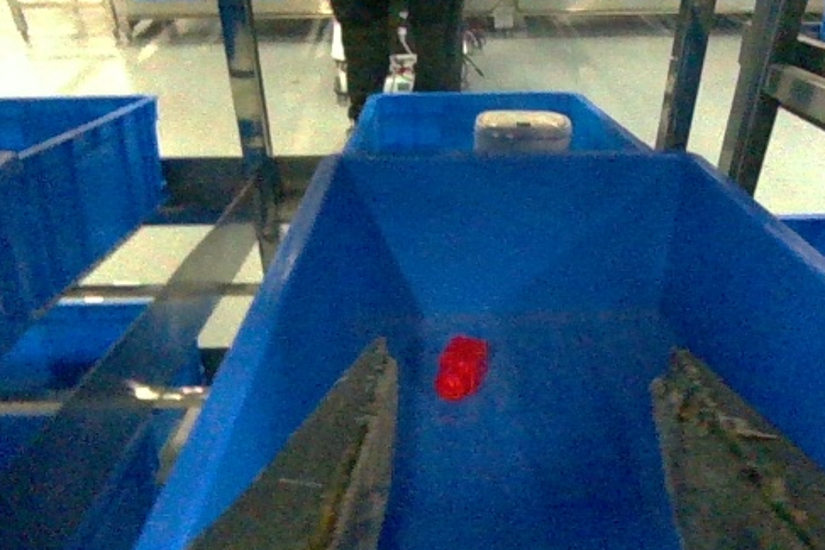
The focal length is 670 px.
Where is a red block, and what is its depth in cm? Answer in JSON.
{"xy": [458, 368], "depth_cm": 57.2}
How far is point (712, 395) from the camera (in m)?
0.084
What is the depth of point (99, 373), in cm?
53.5
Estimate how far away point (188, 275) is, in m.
0.738
